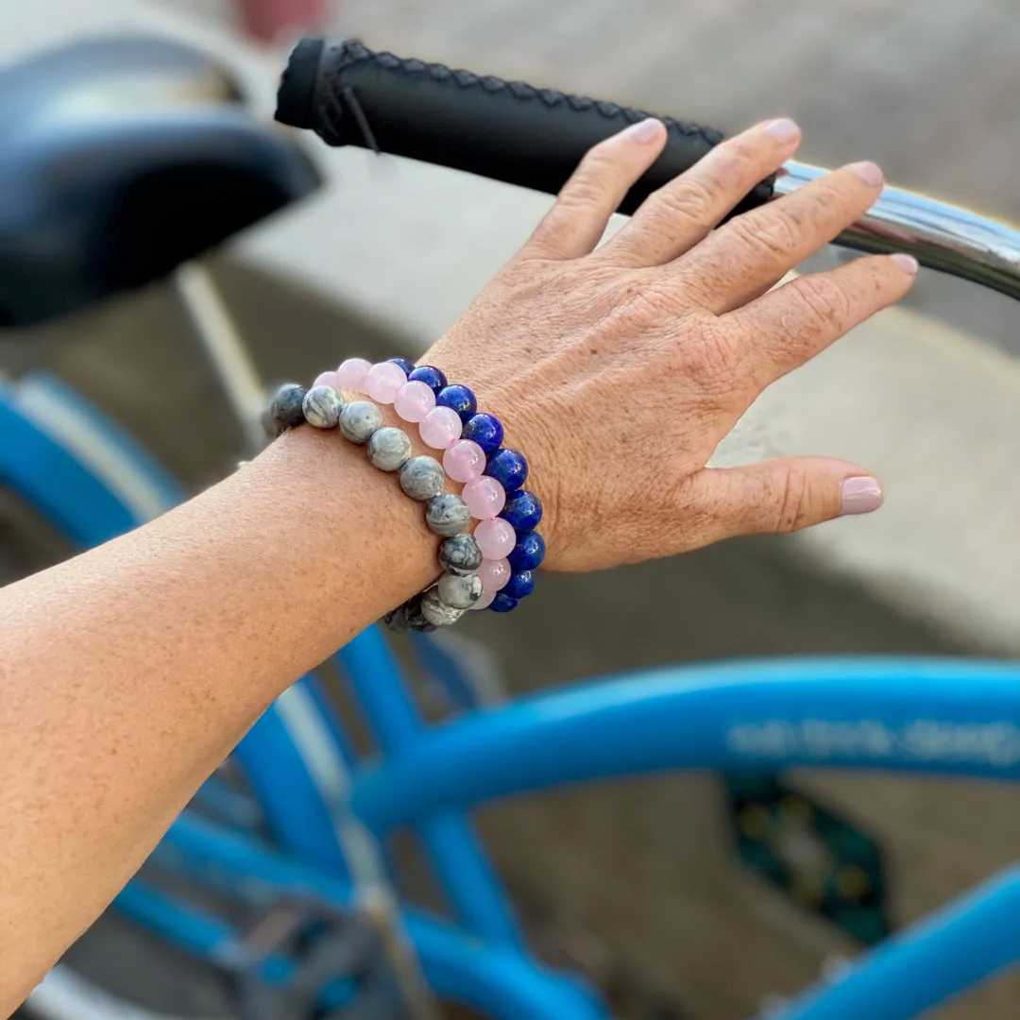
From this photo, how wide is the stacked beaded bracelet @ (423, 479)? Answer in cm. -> 6.6 centimeters
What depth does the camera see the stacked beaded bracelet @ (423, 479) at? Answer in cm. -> 41.1 centimeters
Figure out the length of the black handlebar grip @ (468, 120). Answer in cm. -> 11.7 centimeters
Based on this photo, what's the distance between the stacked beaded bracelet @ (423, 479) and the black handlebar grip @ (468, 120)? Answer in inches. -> 3.6 inches
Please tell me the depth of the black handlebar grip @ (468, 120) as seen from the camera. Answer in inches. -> 17.5 inches
